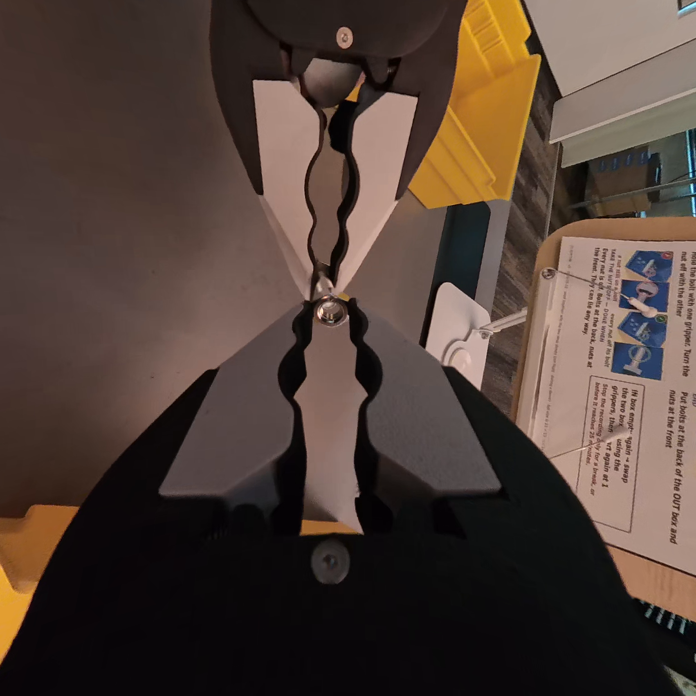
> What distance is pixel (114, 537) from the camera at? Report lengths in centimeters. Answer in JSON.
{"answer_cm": 5.7}
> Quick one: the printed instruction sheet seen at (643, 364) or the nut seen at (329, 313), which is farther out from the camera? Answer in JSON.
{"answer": "printed instruction sheet"}
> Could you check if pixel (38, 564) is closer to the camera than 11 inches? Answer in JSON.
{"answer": true}
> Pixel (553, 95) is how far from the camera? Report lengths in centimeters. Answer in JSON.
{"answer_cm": 275.4}
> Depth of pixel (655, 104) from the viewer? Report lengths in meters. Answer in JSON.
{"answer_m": 2.291}
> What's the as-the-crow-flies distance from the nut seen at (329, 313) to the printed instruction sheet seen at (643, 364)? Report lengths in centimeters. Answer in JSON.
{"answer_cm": 32.2}
